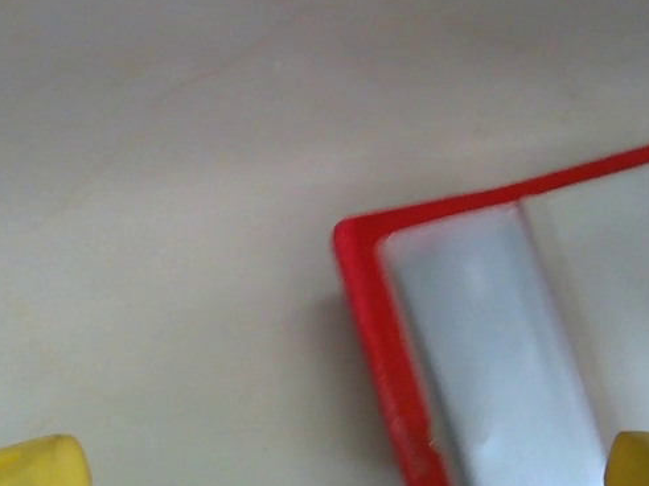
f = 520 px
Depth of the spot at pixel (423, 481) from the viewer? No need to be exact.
11 cm

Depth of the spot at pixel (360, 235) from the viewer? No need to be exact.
12 cm

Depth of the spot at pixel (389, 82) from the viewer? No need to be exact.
16 cm

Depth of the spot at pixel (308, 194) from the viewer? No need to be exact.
15 cm

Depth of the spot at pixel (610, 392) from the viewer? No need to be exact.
16 cm

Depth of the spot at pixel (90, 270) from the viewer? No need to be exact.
13 cm

